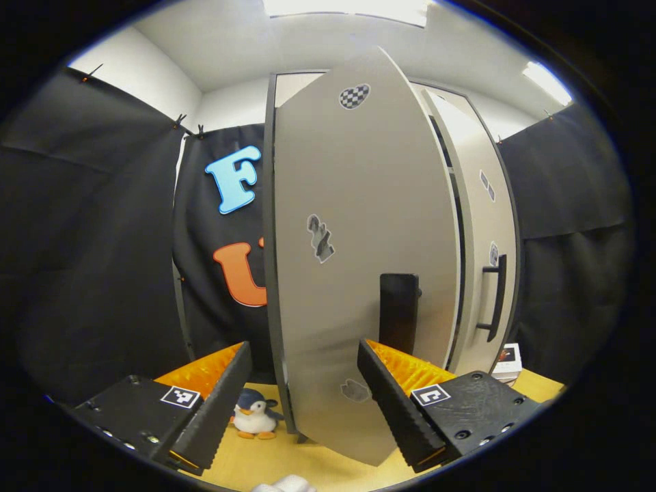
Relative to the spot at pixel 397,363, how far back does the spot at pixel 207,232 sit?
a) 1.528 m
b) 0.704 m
b

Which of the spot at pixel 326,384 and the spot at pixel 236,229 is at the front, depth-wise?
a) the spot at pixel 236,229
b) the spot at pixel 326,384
b

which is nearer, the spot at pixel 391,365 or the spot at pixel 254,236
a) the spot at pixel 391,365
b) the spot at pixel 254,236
a

